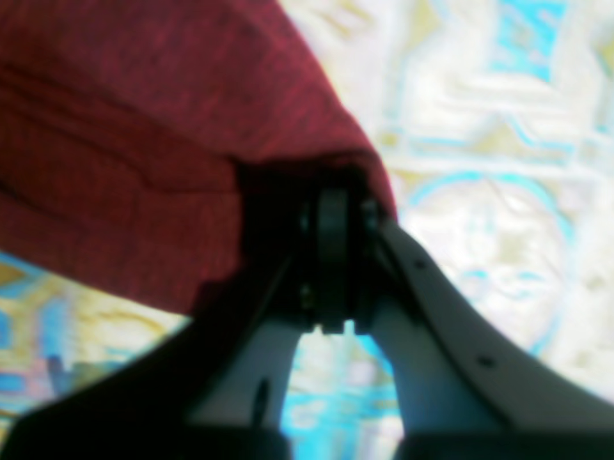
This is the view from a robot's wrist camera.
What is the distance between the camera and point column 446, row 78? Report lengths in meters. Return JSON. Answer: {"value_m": 0.108}
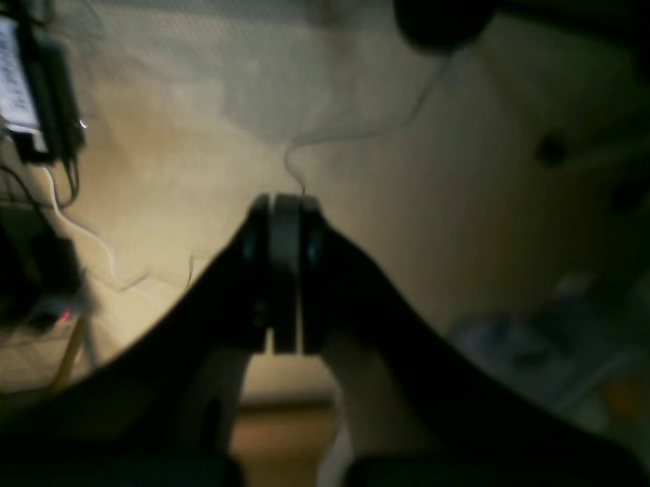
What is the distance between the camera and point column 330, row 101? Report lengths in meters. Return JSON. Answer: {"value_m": 0.265}
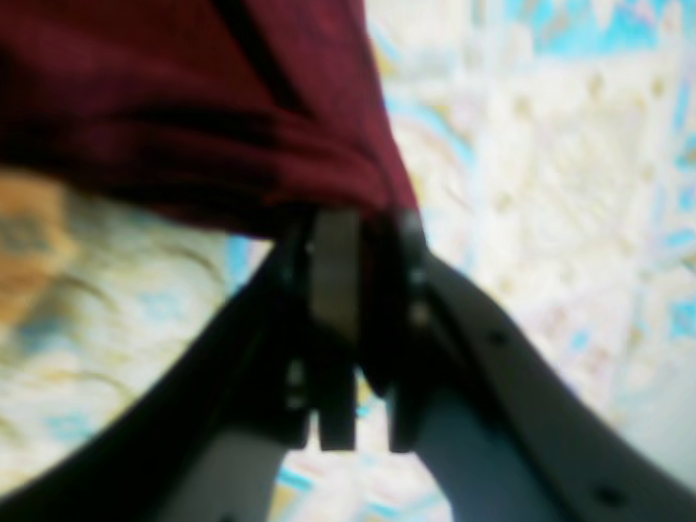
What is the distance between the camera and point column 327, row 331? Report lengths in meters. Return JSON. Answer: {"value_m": 0.090}
